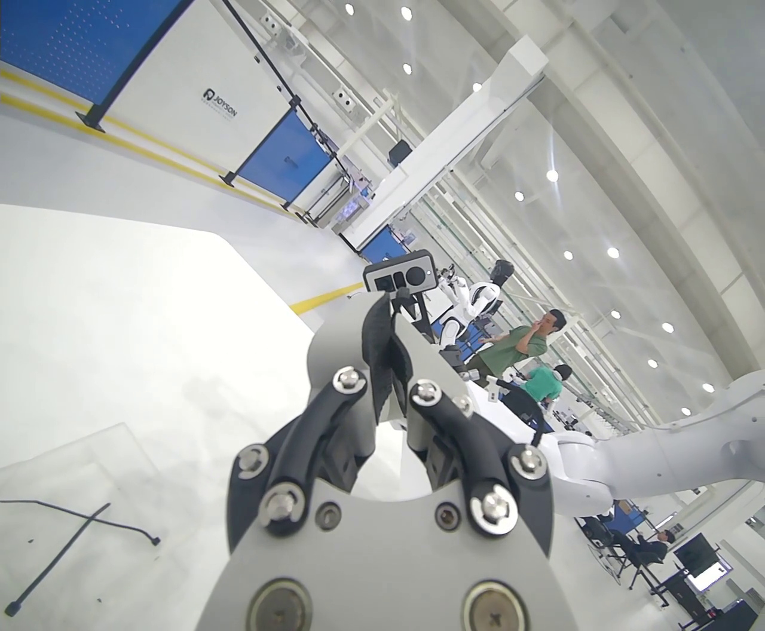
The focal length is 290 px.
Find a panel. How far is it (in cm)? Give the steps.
Position in the image: (218, 104)
Edges: (168, 143), (247, 48)
Span in the image = sqrt((247 - 168)**2 + (143 - 48)**2) = 124 px
Actual span ~ 94.1 cm
Distance = focal length * actual span / span in the image = 290 * 94.1 / 124 = 220.1 cm
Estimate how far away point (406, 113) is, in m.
4.786
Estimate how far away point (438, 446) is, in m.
0.081
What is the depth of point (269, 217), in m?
3.386
